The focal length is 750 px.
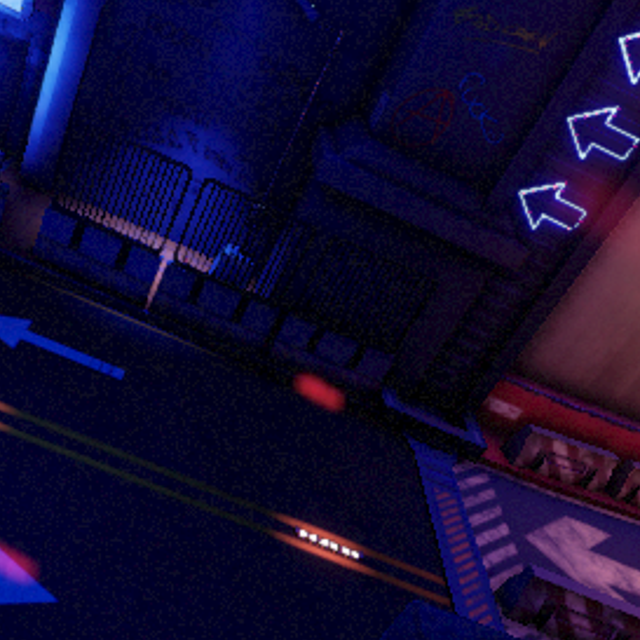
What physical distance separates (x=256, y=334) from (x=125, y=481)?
5917 millimetres

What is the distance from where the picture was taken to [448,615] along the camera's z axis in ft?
14.4

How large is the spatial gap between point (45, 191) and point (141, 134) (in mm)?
2696

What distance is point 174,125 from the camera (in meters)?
18.4

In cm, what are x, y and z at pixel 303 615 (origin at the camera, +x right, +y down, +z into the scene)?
(-22, 408, 989)

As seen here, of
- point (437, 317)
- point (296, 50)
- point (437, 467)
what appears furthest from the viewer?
point (296, 50)

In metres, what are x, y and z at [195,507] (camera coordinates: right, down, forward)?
(-1.87, 2.82, 10.79)

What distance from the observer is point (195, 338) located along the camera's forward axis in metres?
15.5

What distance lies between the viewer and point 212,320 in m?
15.6

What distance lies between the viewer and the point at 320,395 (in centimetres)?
1611

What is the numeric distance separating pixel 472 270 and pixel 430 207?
5.72 ft

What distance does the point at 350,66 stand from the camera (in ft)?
59.8

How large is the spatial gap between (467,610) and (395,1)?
12.6 m

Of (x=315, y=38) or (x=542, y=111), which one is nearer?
(x=542, y=111)

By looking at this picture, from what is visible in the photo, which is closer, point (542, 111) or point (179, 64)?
point (542, 111)

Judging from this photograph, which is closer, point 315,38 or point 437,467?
point 437,467

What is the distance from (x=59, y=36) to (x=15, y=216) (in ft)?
13.8

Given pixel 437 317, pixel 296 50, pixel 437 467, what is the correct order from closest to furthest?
pixel 437 467 → pixel 437 317 → pixel 296 50

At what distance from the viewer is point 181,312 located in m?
15.5

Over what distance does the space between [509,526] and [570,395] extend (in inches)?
202

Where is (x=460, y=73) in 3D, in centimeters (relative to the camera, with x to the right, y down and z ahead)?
(236, -428, 1556)

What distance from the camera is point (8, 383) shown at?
11.2m

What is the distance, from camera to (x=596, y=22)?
15264mm
